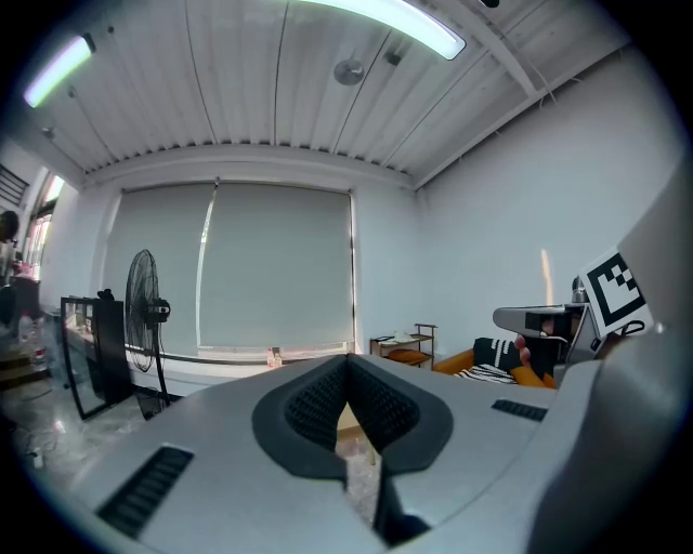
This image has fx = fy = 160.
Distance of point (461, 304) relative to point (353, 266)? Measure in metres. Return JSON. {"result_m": 1.6}
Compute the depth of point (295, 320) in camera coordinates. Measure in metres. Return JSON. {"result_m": 1.9}
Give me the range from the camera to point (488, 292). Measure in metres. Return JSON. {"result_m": 1.6}
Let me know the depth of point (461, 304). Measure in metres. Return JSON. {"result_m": 1.9}
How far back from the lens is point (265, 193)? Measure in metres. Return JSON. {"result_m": 2.1}
